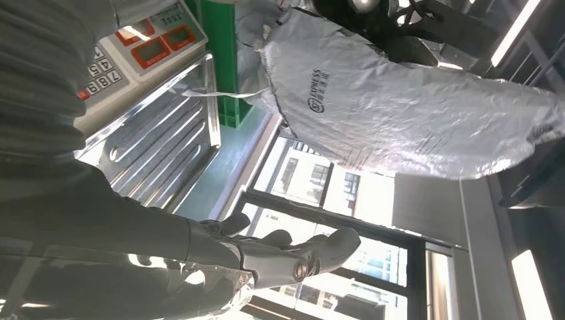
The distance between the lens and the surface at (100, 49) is 342 millimeters.
